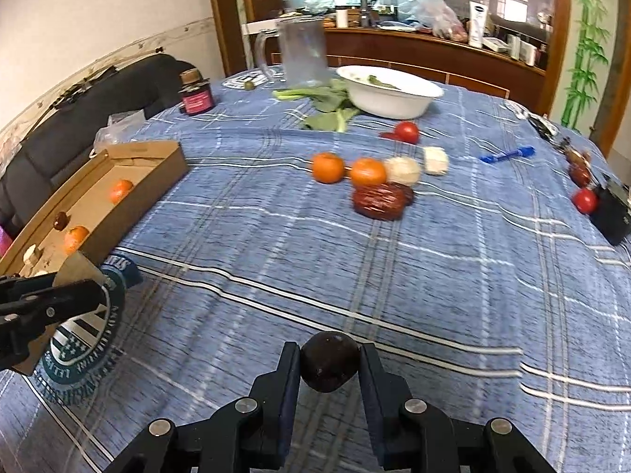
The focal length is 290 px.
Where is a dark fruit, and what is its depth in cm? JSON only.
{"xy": [329, 357], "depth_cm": 11.1}
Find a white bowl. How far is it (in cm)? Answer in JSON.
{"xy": [404, 103], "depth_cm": 31.4}
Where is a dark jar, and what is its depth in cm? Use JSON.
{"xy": [196, 97], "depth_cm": 40.8}
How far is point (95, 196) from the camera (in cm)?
30.0
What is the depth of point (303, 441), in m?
0.134
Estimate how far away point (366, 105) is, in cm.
33.8
